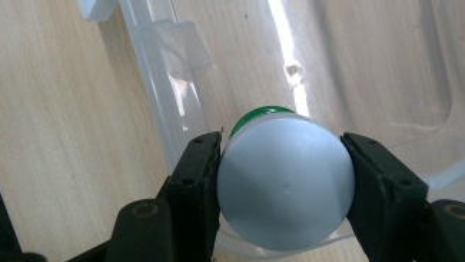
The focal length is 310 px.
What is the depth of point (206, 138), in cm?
10.5
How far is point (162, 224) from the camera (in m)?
0.065
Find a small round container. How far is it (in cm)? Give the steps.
Pixel: (284, 183)
Edge pixels: (218, 181), (354, 181)
Span in the image = 354 - 218 = 136 px
Physical span ~ 3.9 cm
Distance = focal length * physical span / span in the image = 310 * 3.9 / 136 = 8.9 cm
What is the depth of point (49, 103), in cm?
21.2
